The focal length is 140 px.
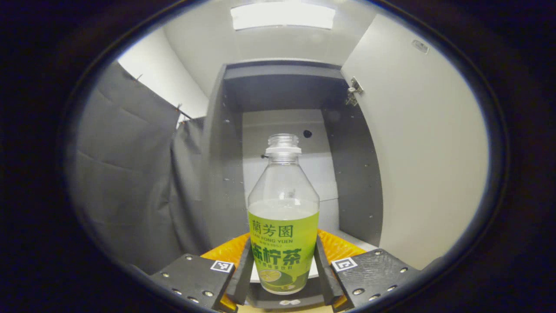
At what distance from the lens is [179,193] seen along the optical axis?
67.7cm

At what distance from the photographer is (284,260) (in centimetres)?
8.2

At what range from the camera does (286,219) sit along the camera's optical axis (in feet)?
0.28

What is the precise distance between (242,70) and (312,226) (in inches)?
18.64

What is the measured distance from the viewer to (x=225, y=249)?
8.7 centimetres

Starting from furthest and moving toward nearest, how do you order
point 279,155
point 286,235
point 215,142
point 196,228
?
point 196,228 > point 215,142 > point 279,155 > point 286,235

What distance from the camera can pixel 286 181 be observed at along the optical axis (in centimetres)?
10.5

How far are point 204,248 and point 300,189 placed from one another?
87.5 centimetres

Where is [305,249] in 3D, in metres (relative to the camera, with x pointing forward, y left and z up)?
(0.088, -0.022, -0.083)

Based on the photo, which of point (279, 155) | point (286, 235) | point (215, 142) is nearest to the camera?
point (286, 235)

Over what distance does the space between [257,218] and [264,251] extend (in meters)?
0.03

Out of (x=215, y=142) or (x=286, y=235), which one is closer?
(x=286, y=235)

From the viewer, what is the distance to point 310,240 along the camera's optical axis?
92mm

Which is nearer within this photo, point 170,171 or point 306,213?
point 306,213

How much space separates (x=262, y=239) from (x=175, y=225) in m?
0.91

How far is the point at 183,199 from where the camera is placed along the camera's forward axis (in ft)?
2.18

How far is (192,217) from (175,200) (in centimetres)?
16.4

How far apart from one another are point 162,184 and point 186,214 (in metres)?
0.28

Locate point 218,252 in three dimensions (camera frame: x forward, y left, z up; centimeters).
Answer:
(8.2, 4.9, -8.8)

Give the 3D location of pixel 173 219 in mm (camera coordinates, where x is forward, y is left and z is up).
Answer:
(614, 655, -435)

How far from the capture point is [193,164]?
0.76 metres

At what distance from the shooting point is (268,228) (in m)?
0.09

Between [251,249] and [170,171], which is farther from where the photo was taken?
[170,171]
